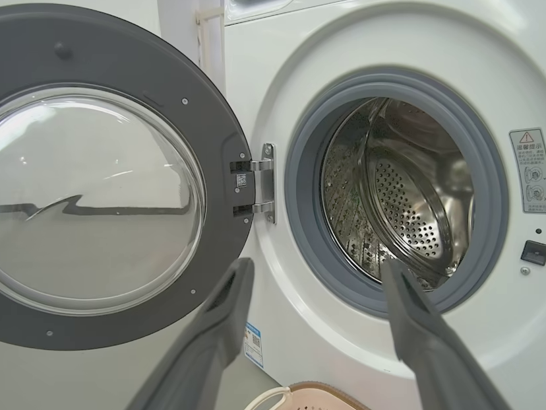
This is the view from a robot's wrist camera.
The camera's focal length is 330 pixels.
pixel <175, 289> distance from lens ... 0.527 m.
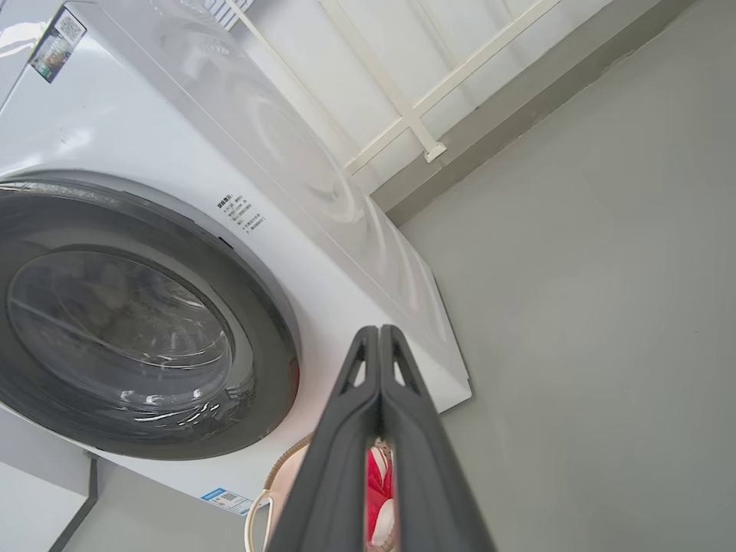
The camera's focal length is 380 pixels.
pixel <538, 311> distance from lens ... 0.648 m.
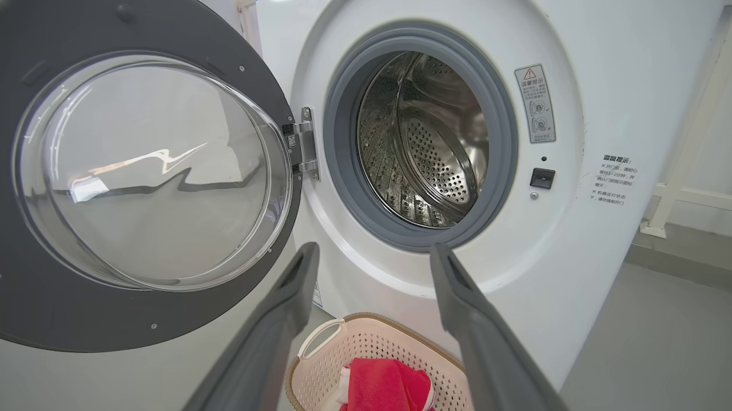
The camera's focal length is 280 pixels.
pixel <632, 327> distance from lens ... 0.652 m.
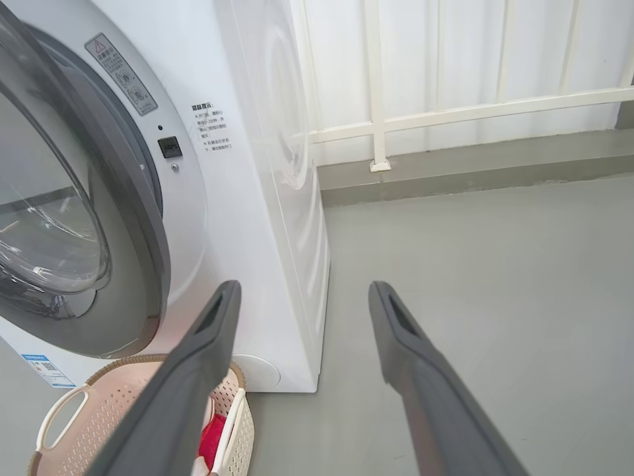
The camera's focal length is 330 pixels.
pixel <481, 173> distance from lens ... 1.109 m.
